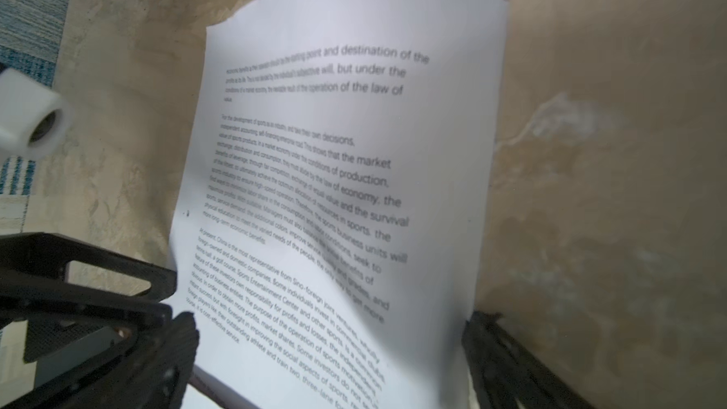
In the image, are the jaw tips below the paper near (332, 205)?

Yes.

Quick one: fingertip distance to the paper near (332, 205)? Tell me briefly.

Estimated at 5.5 cm.

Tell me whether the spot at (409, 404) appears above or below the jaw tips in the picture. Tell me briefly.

In the picture, the spot at (409, 404) is below the jaw tips.

